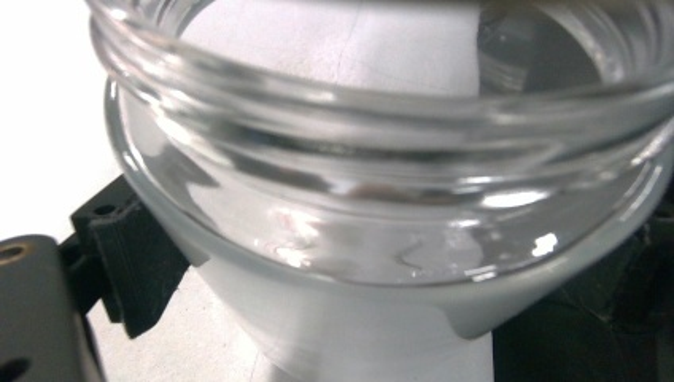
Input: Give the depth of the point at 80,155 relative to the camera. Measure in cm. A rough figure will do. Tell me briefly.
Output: 20 centimetres, roughly.
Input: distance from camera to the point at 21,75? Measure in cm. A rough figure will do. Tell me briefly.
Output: Estimated at 23 centimetres.
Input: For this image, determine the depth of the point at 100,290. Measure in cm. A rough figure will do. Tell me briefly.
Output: That's 7 centimetres.
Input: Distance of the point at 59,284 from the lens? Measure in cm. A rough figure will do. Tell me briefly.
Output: I'd say 6 centimetres.
